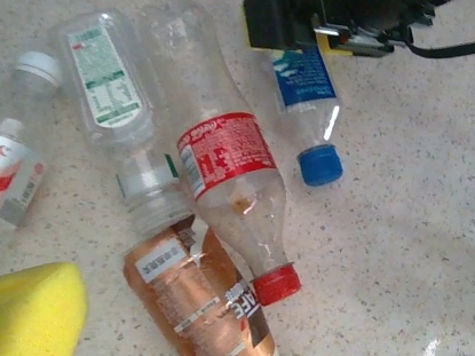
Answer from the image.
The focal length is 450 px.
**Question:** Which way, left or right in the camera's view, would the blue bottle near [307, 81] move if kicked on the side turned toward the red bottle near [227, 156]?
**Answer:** Right

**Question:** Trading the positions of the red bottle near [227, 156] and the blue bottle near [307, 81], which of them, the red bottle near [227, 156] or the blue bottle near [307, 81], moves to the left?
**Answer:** The blue bottle

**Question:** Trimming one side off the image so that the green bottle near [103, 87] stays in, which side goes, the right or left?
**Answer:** Right

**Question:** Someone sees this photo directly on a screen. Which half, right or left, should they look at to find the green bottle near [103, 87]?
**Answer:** Left

